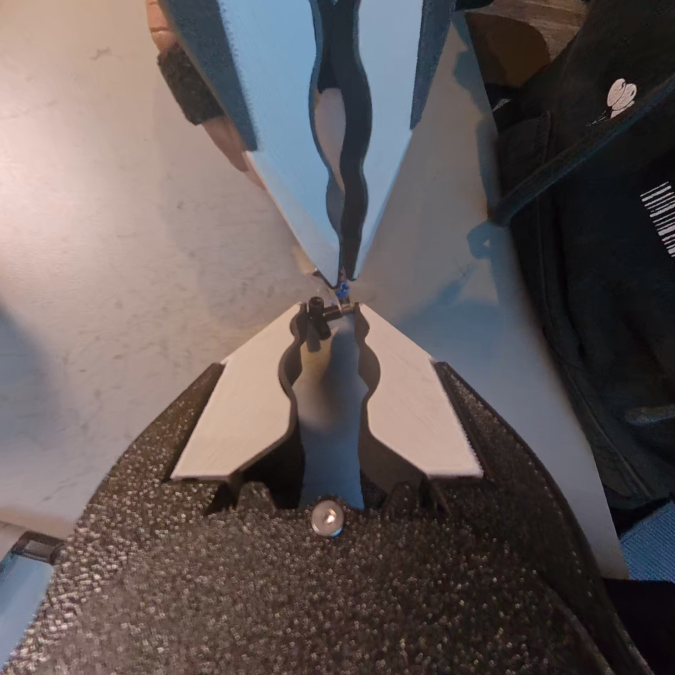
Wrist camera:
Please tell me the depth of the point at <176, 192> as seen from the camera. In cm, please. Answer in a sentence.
Relative to the camera, the point at <176, 192> sits at a depth of 15.2 centimetres.
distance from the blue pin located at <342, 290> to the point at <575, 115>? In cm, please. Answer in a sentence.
A string stretched from the blue pin located at <342, 290> to the point at <575, 115> would measure 16.0 centimetres.
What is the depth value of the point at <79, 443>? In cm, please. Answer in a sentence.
The camera sees the point at <79, 443> at a depth of 12.2 centimetres.
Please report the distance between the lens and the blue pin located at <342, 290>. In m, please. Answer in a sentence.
Seen from the camera, the blue pin located at <342, 290> lies at a depth of 0.152 metres.
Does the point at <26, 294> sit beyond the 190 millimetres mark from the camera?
no
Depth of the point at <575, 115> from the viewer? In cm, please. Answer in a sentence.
The camera sees the point at <575, 115> at a depth of 15.6 centimetres.
